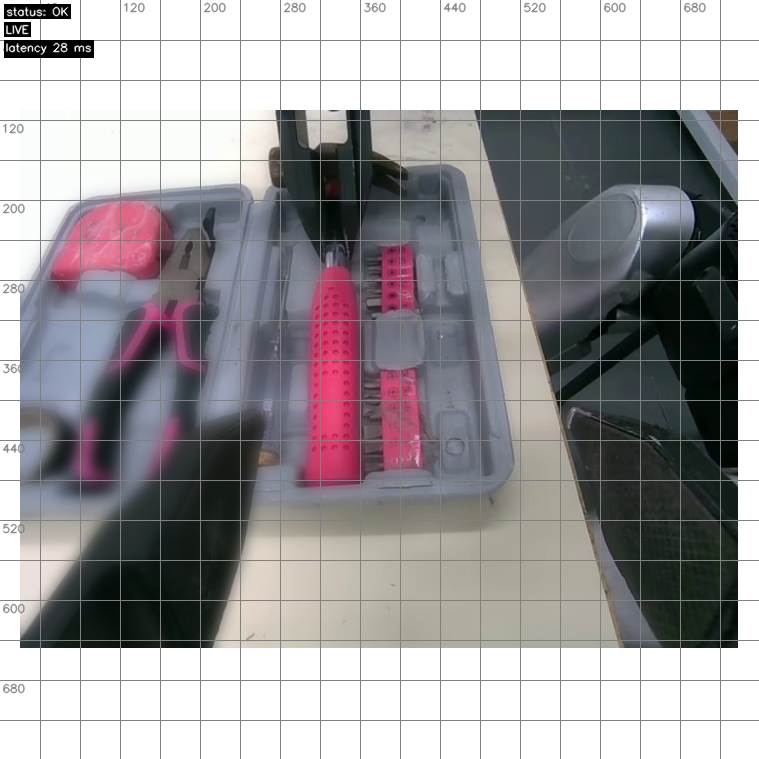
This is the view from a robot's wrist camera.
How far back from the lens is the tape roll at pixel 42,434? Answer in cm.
21
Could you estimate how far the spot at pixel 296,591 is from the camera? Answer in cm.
17
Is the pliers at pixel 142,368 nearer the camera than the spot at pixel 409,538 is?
No.
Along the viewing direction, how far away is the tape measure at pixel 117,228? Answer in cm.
26
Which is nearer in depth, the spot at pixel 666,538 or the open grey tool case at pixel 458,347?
spot at pixel 666,538
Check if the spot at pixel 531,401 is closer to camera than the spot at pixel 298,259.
Yes.
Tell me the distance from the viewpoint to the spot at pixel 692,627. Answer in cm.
6
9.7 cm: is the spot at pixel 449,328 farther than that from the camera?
Yes.
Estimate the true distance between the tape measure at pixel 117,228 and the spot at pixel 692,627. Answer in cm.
31
